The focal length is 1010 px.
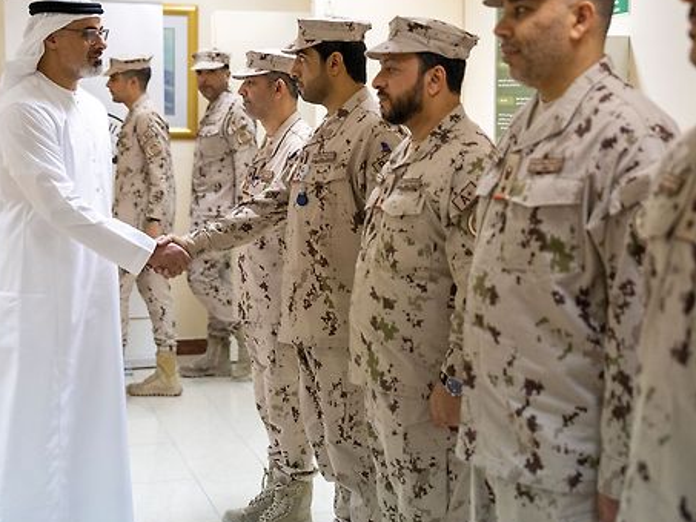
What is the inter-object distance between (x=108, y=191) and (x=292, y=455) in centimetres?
113

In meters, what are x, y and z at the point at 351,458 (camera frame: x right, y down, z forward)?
(0.01, 0.58, 3.01)

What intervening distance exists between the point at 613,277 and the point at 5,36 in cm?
547

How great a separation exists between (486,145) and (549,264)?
2.40 feet

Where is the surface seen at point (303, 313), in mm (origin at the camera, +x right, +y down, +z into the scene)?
(-133, 157, 3022)

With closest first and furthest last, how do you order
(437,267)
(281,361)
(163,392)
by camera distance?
(437,267) < (281,361) < (163,392)

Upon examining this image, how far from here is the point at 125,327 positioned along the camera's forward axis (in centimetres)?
629

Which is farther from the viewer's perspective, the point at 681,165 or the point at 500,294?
the point at 500,294

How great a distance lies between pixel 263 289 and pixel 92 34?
3.53 feet

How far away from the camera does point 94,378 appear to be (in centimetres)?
310

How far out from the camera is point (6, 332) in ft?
9.93

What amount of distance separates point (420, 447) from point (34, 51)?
5.51ft

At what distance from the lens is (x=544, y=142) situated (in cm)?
189

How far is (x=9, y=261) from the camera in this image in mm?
3031

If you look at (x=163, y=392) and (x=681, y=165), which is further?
(x=163, y=392)

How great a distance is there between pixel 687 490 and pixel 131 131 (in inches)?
189

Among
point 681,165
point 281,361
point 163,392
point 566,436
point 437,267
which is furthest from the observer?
point 163,392

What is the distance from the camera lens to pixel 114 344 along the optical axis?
10.3ft

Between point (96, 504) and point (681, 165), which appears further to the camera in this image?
point (96, 504)

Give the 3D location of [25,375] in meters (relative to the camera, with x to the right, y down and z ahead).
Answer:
(-0.95, 0.34, 3.01)

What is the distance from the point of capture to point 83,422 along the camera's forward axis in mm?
3097

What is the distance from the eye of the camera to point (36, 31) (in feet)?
10.0

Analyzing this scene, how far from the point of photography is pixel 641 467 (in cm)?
144
